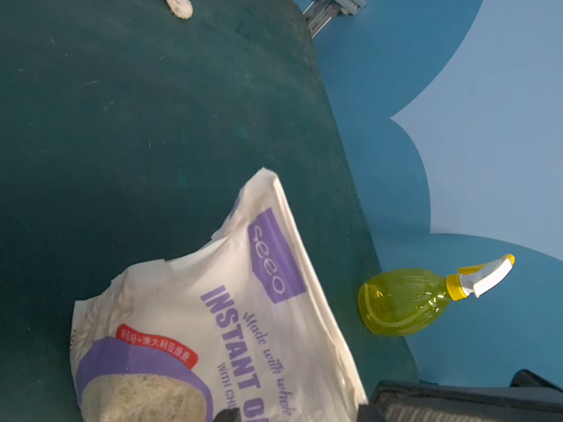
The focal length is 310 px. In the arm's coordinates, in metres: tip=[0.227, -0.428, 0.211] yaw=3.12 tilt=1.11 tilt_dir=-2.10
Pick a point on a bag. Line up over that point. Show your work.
Bag: at (209, 332)
Where the gripper would land: (199, 401)
Gap right in the picture ≈ -0.006 m, ignoring height (the point only appears right of the landing spot because of the viewpoint)
Gap up in the picture ≈ 0.026 m
Picture right, in the arm's axes = (cos(yaw), sin(yaw)) = (cos(3.12), sin(3.12)) = (-1.000, 0.022)
Picture up, in the arm's axes = (-sin(yaw), cos(yaw)) = (-0.022, -1.000)
Move = gap right × picture right + gap up × picture up = -0.006 × (-1.000, 0.022) + 0.026 × (-0.022, -1.000) = (0.005, -0.026) m
Goal = tip + move = (0.227, -0.428) + (0.005, -0.026) = (0.232, -0.454) m
Length of the move = √(0.005² + (-0.026)²) = 0.026 m
Lined up before moving (within 0.02 m)? 0.026 ≥ 0.02, so no
